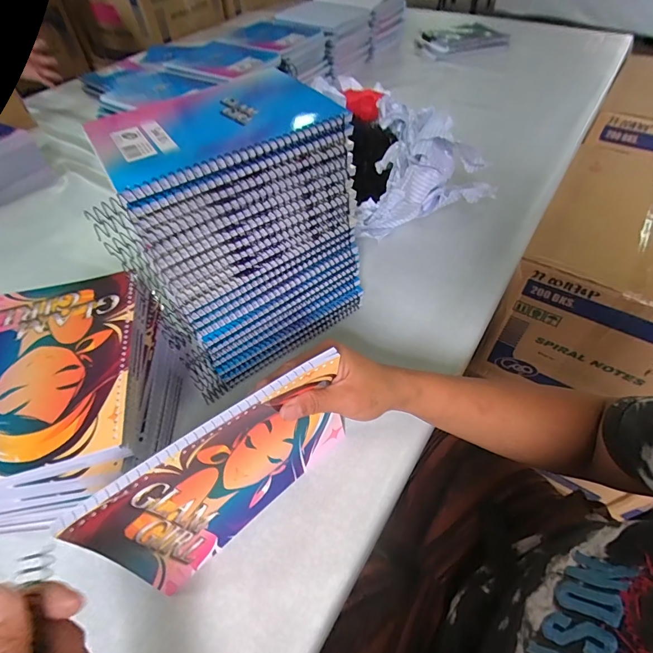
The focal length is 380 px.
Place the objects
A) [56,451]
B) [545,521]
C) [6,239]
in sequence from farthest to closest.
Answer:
[6,239] > [545,521] > [56,451]

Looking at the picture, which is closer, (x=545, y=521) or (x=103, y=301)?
(x=103, y=301)

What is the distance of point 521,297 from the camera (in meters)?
0.633

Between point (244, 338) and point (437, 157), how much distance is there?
0.378 m

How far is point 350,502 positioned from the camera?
13.58 inches

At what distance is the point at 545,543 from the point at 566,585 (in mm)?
152

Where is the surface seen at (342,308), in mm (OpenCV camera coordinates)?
(20, -21, 466)

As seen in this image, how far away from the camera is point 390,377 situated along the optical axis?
319mm

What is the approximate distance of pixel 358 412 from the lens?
0.302m

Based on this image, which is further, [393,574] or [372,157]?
[372,157]

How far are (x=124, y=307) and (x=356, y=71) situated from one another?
40.50 inches

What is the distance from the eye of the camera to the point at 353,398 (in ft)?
0.977

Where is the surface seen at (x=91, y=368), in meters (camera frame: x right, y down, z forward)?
(-0.195, 0.035, 0.317)

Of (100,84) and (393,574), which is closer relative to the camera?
(393,574)

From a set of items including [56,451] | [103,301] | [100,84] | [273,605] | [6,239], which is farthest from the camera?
[100,84]

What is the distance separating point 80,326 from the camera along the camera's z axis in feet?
1.142

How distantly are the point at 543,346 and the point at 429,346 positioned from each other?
354 millimetres

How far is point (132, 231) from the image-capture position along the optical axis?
28.2 centimetres

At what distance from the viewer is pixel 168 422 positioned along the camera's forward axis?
39.1cm

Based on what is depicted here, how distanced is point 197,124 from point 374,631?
501 mm

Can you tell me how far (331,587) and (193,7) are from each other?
64.29 inches

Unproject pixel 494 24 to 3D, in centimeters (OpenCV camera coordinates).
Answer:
(46.4, -83.4, 105.3)

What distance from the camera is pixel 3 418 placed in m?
0.291
